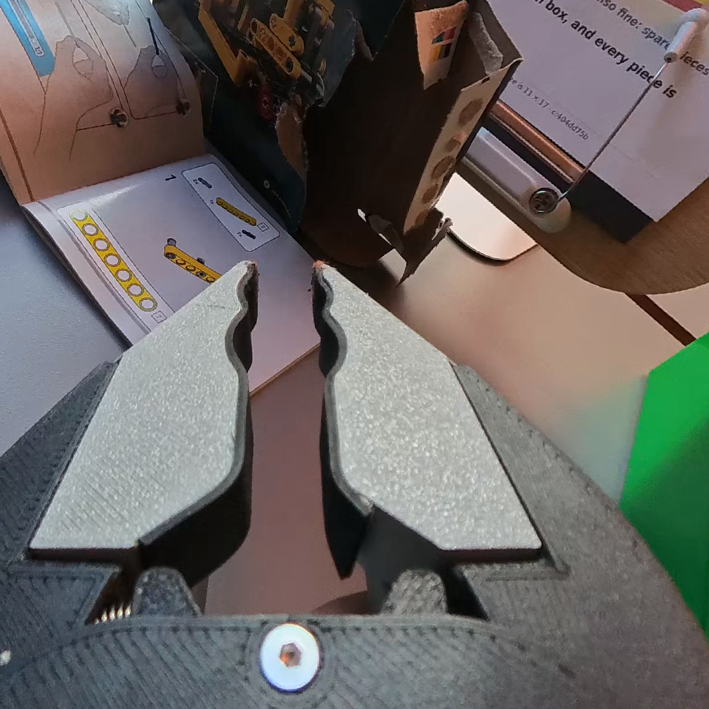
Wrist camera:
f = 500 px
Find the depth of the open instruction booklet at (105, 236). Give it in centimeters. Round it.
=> Measured from the camera, the open instruction booklet at (105, 236) is 19 centimeters away.
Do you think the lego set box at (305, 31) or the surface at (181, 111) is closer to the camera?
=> The lego set box at (305, 31) and the surface at (181, 111) differ in depth, and the closer of them is the lego set box at (305, 31).
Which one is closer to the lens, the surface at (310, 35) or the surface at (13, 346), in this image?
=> Looking at the surface at (310, 35) and the surface at (13, 346), what sits nearer the lens is the surface at (13, 346).
